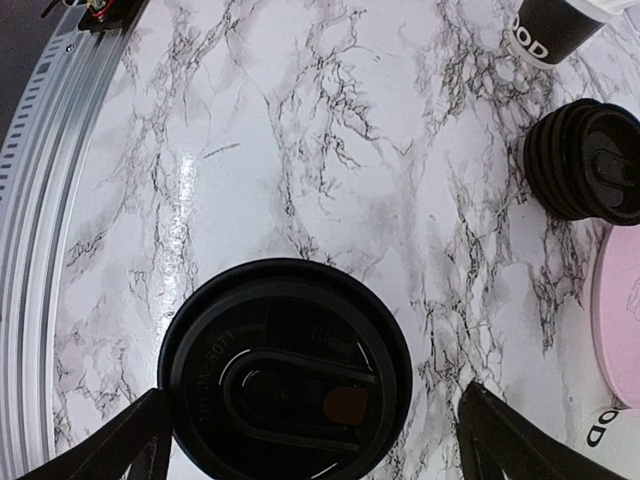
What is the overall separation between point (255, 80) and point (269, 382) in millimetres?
235

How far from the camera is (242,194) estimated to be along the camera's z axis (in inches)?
9.28

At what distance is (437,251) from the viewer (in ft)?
0.760

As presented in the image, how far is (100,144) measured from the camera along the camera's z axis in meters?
0.242

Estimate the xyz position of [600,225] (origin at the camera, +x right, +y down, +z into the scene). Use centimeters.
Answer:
(26.7, -1.1, 24.2)

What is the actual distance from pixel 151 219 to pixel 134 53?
0.561 feet

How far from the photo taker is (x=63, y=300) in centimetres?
21.5

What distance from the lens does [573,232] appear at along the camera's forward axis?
239 millimetres

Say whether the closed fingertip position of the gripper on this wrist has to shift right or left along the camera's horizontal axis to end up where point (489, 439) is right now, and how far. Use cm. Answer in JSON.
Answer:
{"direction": "right", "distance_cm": 4.7}

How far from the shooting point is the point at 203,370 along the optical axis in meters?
0.097

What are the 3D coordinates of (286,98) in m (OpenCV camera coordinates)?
(-0.020, -0.108, 0.253)

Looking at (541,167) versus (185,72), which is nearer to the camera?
(541,167)

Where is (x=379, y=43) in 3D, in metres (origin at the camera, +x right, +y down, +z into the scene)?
(0.060, -0.172, 0.270)

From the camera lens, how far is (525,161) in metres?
0.231

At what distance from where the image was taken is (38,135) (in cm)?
24.5

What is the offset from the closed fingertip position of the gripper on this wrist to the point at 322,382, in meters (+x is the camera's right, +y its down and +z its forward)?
(0.002, -0.008, 0.006)

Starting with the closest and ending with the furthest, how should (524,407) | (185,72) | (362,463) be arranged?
(362,463) → (524,407) → (185,72)

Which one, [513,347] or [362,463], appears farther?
[513,347]

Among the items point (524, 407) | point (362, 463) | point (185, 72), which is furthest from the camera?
point (185, 72)

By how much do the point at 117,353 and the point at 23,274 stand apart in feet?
0.385

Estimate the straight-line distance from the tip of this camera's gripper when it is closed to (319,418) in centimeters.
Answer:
0.6

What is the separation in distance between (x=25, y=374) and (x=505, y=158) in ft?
1.441

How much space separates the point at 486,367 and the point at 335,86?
0.797ft

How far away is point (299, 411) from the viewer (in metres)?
0.098

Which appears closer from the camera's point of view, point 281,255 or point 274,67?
point 281,255

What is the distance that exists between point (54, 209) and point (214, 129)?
0.500ft

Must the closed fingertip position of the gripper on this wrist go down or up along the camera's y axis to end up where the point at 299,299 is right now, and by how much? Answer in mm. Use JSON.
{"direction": "up", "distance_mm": 33}
